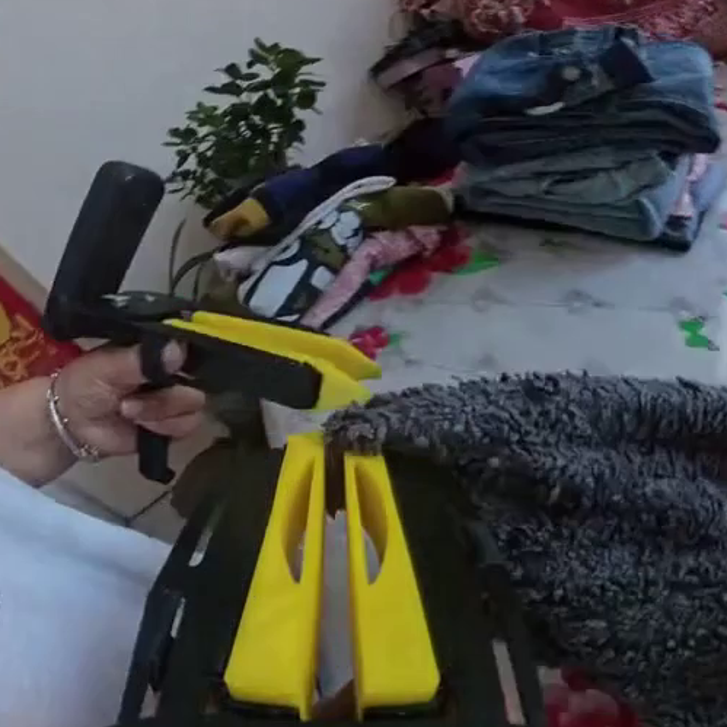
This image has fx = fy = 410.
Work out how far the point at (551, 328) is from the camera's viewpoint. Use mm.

Estimated at 449 mm.

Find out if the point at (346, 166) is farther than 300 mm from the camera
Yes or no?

Yes.

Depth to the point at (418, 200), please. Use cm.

It's roughly 65.1 cm from the lens.

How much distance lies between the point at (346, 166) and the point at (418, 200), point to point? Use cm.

Just about 12.5 cm.

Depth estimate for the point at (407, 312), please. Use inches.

23.4 in, roughly.

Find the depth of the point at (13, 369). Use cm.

Roughly 126.7 cm from the viewpoint.

